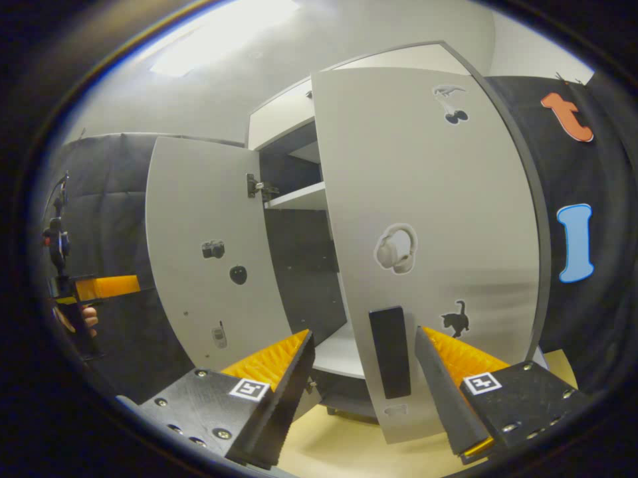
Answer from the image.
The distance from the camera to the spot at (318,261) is 623 mm.
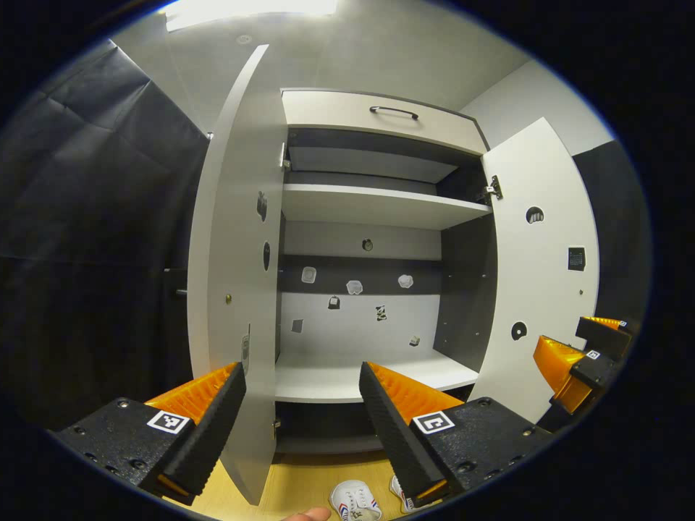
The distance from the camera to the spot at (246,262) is 194 mm.
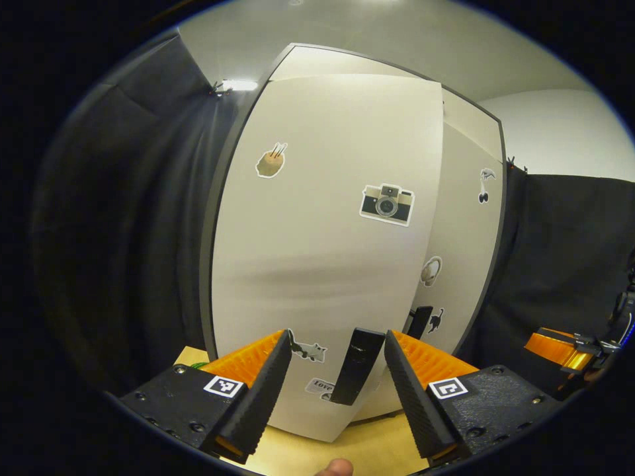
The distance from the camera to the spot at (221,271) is 225 mm.
